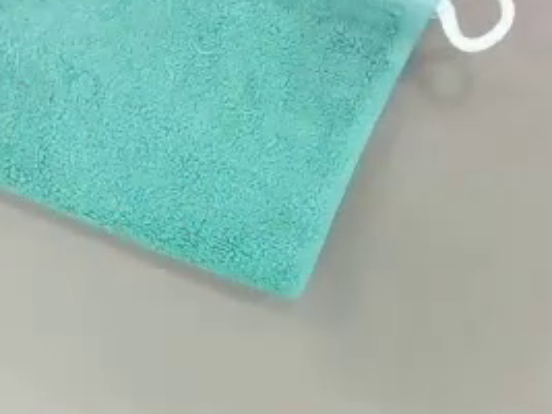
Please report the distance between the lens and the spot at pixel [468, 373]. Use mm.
about 334 millimeters
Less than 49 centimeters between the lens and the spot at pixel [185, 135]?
yes
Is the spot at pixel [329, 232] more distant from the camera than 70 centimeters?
no
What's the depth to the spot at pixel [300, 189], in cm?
about 31.4 centimeters
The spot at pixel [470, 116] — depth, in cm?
about 31.3 centimeters
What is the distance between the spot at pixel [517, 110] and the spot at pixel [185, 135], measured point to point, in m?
about 0.143 meters
